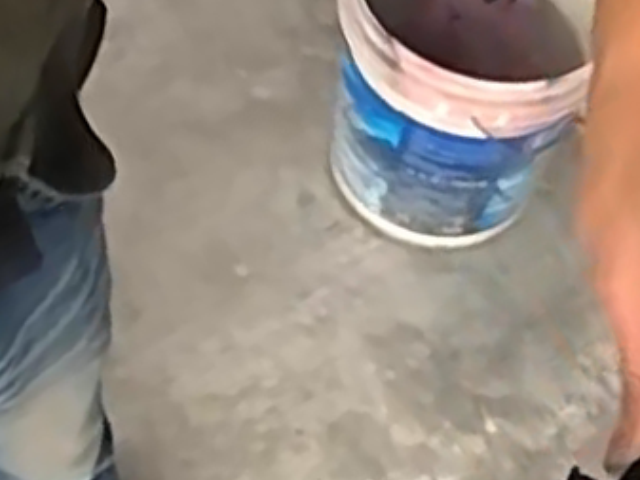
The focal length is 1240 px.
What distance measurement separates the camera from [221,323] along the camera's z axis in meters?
1.47

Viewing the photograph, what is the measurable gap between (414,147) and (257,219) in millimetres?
259

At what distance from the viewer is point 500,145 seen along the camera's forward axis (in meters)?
1.33

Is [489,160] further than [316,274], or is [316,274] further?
[316,274]

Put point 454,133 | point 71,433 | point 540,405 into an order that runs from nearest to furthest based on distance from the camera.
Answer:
point 71,433 < point 454,133 < point 540,405

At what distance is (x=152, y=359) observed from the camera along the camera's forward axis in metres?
1.43

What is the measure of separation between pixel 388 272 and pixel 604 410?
29.9 cm

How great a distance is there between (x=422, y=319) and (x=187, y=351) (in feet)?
0.93

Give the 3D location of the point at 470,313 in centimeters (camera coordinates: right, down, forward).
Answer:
(18.2, 8.9, 152.0)

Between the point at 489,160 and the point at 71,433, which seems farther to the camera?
the point at 489,160

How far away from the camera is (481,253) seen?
1563 millimetres

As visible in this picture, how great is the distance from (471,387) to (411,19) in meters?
0.43

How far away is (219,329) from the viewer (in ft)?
4.82

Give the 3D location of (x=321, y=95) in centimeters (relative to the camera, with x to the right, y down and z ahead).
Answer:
(0.3, -19.1, 164.0)

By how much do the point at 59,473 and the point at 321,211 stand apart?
719 mm

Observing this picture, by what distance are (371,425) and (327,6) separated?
25.05 inches

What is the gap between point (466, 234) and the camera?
5.033 ft

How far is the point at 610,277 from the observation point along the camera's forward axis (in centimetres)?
35.6

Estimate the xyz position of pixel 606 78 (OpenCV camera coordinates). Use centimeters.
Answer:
(8.1, -4.6, 35.2)

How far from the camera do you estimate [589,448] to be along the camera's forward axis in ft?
4.72

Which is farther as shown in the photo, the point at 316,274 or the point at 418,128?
the point at 316,274

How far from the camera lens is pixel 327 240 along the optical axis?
152.8cm

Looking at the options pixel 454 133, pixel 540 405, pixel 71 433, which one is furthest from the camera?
pixel 540 405
